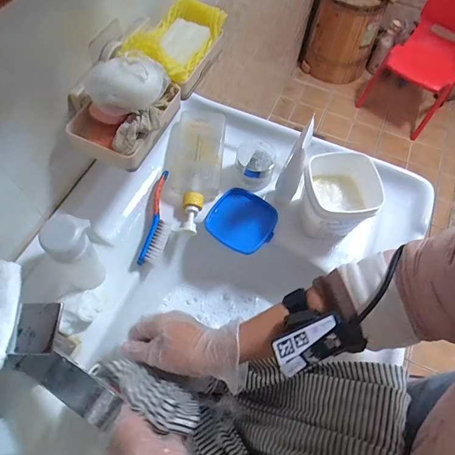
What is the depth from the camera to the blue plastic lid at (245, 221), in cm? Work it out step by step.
Opposite edges: (215, 202), (269, 240)
Real size parallel to the image plane ≈ 10.1 cm
Size in the image = √((269 − 215)² + (240 − 202)²) = 66 px
Focal length ≈ 350 px
Depth = focal length × real size / size in the image = 350 × 10.1 / 66 = 53.6 cm
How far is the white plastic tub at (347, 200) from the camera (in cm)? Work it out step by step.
Opposite edges: (342, 151), (342, 236)
Real size parallel to the image plane ≈ 12.2 cm
Size in the image = 236 − 151 = 85 px
Depth = focal length × real size / size in the image = 350 × 12.2 / 85 = 50.2 cm
